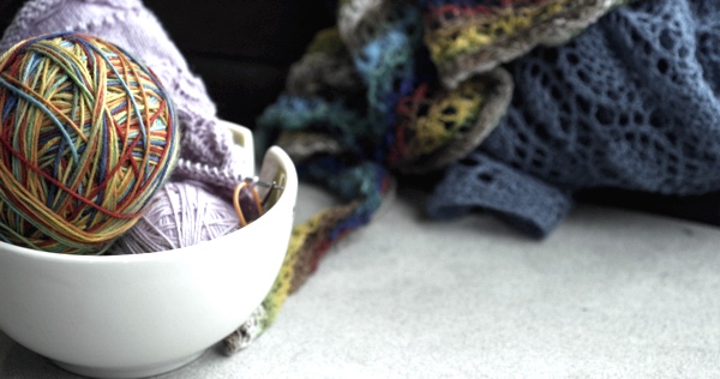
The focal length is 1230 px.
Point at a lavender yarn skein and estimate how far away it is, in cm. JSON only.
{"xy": [178, 220], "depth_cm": 72.1}
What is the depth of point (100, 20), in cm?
76.6
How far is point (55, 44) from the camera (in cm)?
69.2
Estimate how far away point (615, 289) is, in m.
0.867
